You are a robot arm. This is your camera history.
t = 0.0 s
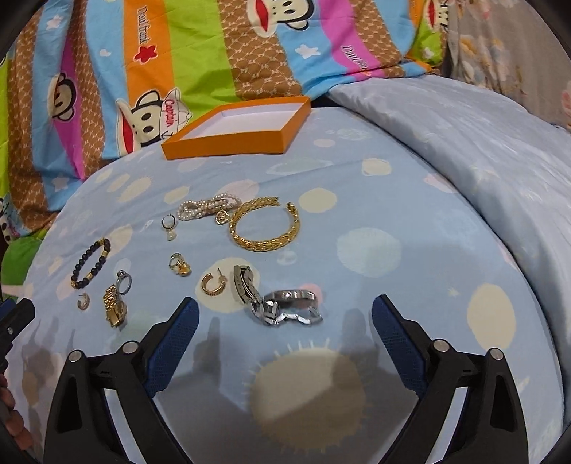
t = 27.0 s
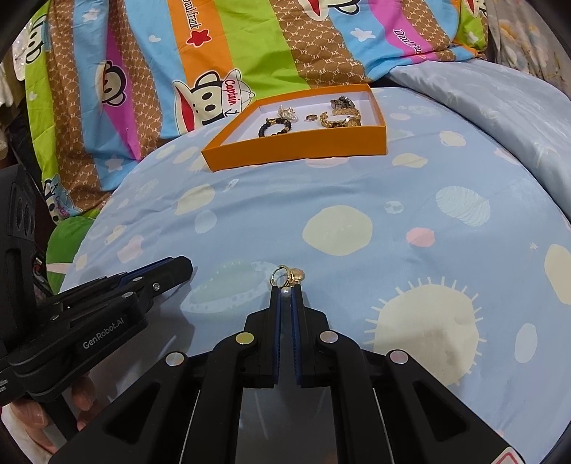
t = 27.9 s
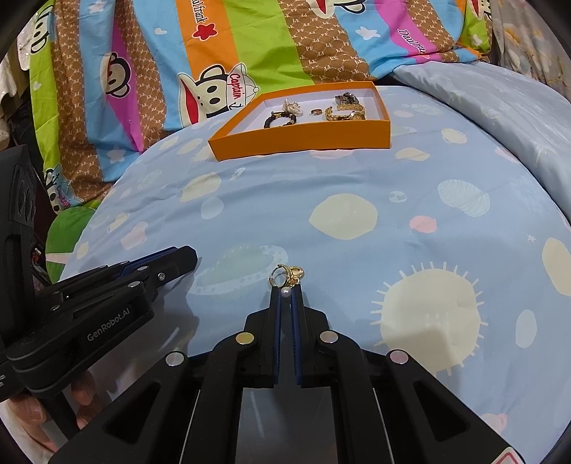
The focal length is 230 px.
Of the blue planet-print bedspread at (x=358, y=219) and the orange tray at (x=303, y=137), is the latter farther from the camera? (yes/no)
Yes
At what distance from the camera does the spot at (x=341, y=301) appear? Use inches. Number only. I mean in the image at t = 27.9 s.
4.6
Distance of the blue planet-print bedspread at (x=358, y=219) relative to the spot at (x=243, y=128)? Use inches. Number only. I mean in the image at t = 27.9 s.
10.0
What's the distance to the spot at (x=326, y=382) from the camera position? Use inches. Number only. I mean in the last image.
2.5
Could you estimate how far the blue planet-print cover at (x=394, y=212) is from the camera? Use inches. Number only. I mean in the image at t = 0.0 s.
7.1
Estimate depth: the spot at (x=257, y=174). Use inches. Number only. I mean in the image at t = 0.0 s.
9.8
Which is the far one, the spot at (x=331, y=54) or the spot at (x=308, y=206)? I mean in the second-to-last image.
spot at (x=331, y=54)
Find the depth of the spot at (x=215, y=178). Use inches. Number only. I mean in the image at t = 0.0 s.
10.0
